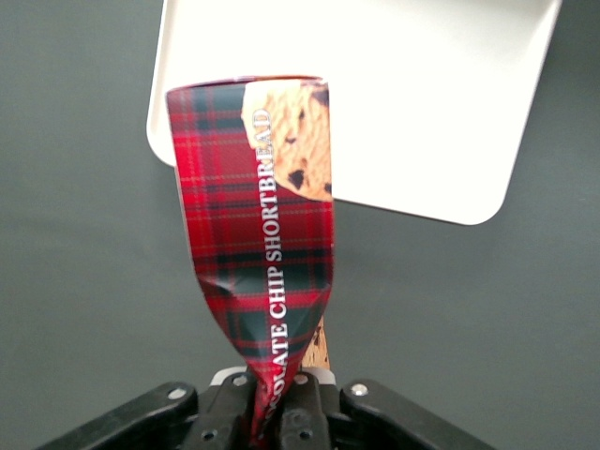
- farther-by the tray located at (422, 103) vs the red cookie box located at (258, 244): 27 cm
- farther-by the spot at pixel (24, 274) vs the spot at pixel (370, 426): 28 cm
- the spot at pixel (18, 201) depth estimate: 37 cm
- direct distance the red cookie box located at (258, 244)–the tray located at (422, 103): 33 cm
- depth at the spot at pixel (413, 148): 38 cm
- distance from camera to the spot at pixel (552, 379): 42 cm
